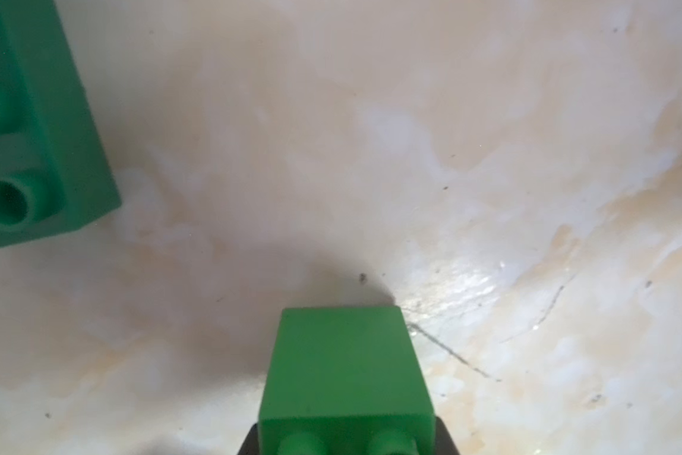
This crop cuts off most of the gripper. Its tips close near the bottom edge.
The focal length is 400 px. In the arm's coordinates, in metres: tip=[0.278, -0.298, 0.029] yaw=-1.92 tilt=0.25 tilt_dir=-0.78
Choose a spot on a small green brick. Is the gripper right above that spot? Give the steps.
Small green brick: pixel (344, 366)
Spot straight below the gripper: (337, 449)
Offset right in the picture ≈ 0.000 m
Offset up in the picture ≈ 0.026 m
Picture right, in the arm's axes = (cos(yaw), sin(yaw)) = (cos(-1.92), sin(-1.92)) = (-0.342, -0.940)
Picture up, in the arm's axes = (-sin(yaw), cos(yaw)) = (0.940, -0.342)
Move = offset right · picture right + offset up · picture up = 0.000 · (-0.342, -0.940) + 0.026 · (0.940, -0.342) = (0.024, -0.009) m
New position = tip + move = (0.278, -0.298) + (0.024, -0.009) = (0.302, -0.307) m
Length of the move = √(0.024² + (-0.009)²) = 0.026 m
Lined up (within 0.02 m)? 0.026 ≥ 0.02, so no
